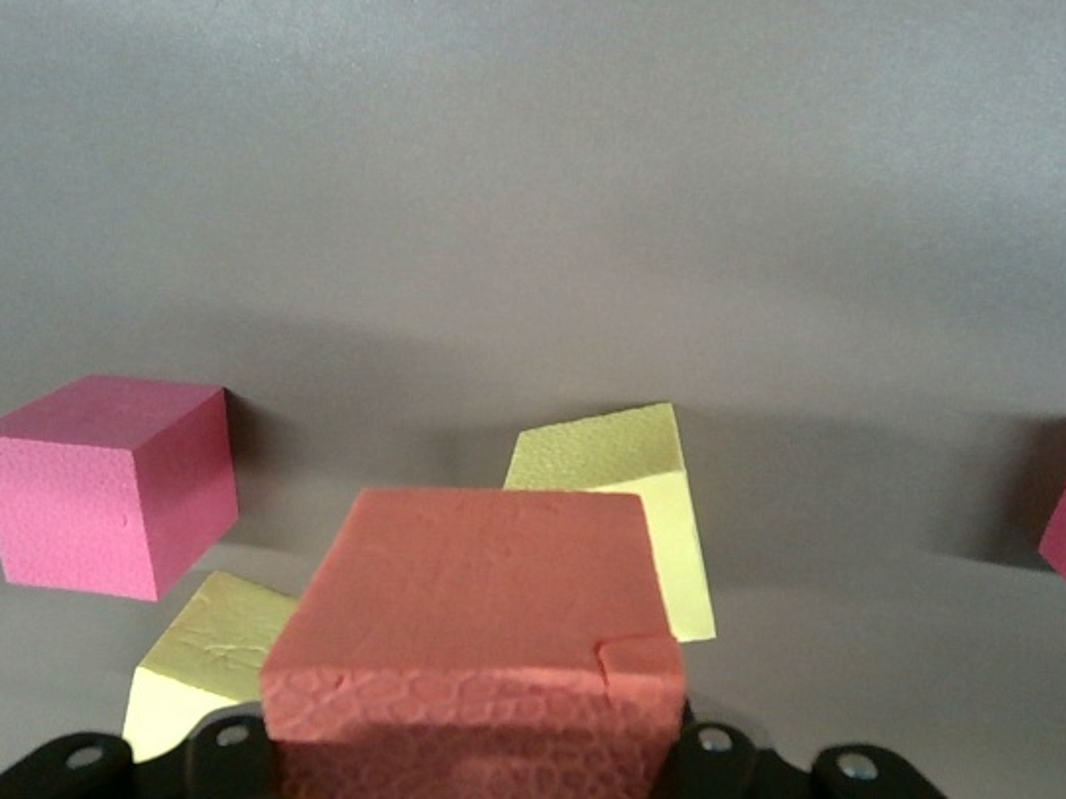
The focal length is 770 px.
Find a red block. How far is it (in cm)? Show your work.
Location: (471, 677)
Edges: (262, 677), (683, 677)
Apparent size = 683 − 262 = 421 px
Real size ≈ 5.9 cm
Distance from the camera = focal length × real size / apparent size = 770 × 5.9 / 421 = 10.8 cm
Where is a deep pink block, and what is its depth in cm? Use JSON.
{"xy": [109, 473], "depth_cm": 25.2}
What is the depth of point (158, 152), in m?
0.27
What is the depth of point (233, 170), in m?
0.27
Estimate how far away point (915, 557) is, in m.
0.30
